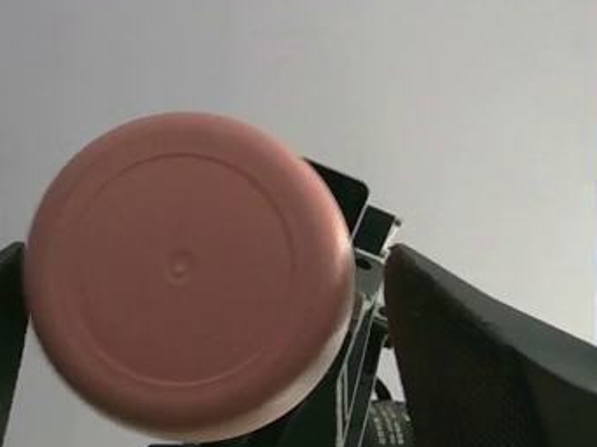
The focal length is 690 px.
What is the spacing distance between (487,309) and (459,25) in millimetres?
688

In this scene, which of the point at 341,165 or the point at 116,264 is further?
the point at 341,165

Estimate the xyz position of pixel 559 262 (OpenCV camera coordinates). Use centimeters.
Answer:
(29.4, 4.3, 81.9)

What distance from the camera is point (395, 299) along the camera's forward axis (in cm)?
15.0

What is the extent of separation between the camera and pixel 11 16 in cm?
63.3

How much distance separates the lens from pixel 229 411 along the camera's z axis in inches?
4.87

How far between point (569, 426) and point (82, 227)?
8.3 cm

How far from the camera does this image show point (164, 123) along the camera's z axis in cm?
12.6

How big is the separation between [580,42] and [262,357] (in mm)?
770

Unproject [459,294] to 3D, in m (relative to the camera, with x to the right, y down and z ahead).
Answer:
(0.027, 0.012, 0.121)

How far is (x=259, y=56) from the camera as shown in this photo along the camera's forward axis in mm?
698

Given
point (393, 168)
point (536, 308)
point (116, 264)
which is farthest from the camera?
point (536, 308)

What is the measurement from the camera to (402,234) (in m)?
0.765

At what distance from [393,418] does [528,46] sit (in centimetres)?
55.1

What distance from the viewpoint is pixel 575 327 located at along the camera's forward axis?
837mm

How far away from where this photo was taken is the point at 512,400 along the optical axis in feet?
0.310

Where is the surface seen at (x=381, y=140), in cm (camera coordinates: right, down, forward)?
(8.7, -8.9, 74.4)

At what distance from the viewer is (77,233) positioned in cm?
12.2

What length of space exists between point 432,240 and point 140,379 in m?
0.676

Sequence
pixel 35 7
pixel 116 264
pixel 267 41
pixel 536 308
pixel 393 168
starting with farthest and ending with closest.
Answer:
pixel 536 308 > pixel 393 168 > pixel 267 41 > pixel 35 7 > pixel 116 264

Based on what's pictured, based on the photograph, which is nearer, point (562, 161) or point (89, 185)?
point (89, 185)

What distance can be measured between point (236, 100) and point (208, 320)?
1.956 ft

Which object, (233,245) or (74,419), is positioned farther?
(74,419)
